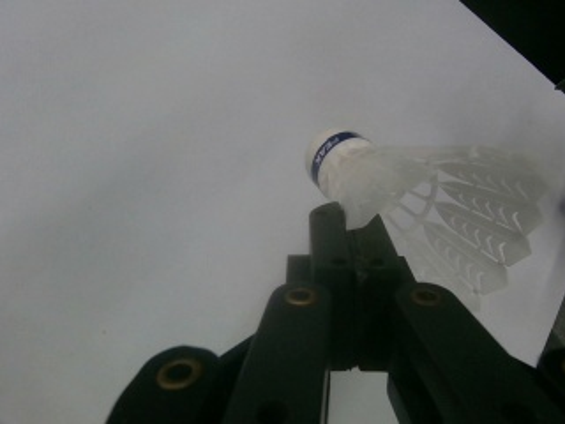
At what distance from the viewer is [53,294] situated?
8.83 inches

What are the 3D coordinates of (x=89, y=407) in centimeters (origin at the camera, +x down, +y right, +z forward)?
(10.4, -10.3, 20.9)

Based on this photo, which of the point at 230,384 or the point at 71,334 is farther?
the point at 71,334

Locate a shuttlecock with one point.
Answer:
(424,198)

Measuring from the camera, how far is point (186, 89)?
29.5 centimetres

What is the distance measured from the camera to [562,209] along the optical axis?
0.358m

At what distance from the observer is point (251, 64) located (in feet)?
1.054

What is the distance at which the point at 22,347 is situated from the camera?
8.33 inches

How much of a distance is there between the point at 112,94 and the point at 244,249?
145 millimetres

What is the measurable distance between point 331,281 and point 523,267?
314 mm

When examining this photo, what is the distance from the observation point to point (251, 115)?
303 mm

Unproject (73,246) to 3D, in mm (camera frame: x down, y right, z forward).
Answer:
(21, -125, 236)

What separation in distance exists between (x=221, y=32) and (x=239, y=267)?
201mm

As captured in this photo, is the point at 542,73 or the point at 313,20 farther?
the point at 542,73

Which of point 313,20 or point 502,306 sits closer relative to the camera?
point 502,306

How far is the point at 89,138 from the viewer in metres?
0.262

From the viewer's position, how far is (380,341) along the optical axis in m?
0.080

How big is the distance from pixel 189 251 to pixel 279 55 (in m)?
0.189
